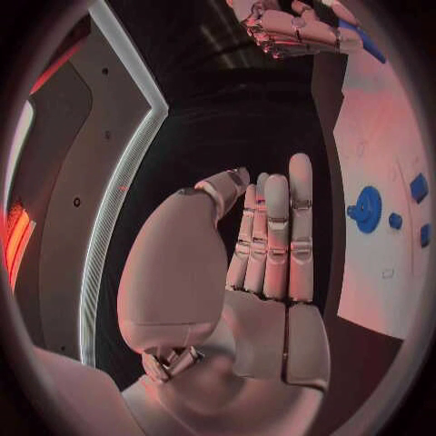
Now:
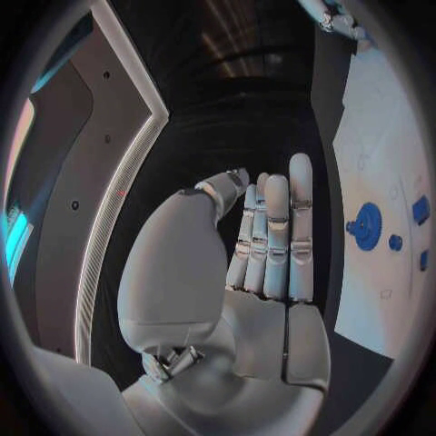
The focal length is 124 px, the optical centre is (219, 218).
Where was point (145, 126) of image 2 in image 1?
[145, 121]
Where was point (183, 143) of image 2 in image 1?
[183, 136]
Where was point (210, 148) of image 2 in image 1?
[211, 140]
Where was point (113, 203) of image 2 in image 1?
[114, 200]
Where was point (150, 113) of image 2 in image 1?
[149, 107]
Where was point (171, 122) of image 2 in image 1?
[171, 115]
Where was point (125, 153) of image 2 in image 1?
[125, 149]
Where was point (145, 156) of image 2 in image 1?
[146, 151]
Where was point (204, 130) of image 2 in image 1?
[205, 123]
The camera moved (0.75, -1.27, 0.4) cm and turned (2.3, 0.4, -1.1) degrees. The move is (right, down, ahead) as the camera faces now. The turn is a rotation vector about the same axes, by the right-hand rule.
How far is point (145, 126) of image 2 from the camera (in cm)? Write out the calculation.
Same point in image 1: (145, 121)
Lens distortion: too large to triangulate
Estimated depth: about 120.5 cm
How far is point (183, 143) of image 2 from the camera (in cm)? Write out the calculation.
Same point in image 1: (183, 136)
Lens distortion: too large to triangulate
Estimated depth: about 100.1 cm
